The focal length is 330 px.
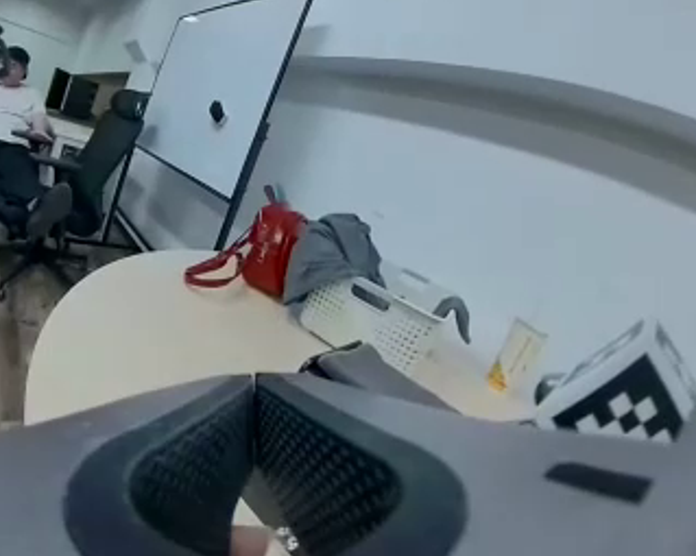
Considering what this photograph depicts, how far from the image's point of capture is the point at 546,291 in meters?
0.86

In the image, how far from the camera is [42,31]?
2250mm

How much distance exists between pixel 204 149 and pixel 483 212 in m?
1.06

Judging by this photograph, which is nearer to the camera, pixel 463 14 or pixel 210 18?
pixel 463 14

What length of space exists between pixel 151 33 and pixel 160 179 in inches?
50.39

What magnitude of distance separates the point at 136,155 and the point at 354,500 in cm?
279.5

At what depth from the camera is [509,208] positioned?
2.973ft

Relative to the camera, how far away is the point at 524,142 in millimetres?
871

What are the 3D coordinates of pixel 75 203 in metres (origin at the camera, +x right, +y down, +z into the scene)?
(-1.290, -0.313, 1.190)

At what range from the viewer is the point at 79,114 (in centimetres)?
248.1

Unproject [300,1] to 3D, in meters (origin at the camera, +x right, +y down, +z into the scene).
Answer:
(-0.115, -1.005, 0.940)

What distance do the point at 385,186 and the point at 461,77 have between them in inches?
16.39

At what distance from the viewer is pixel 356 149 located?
1145 millimetres

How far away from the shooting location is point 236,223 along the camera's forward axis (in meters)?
1.45

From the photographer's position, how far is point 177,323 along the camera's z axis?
0.45 m

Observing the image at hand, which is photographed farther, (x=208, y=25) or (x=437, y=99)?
(x=208, y=25)

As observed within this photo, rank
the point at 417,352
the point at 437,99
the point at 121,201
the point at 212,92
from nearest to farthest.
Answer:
the point at 417,352 < the point at 437,99 < the point at 212,92 < the point at 121,201

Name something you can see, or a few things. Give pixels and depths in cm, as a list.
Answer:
- table (129, 317): 39.6 cm
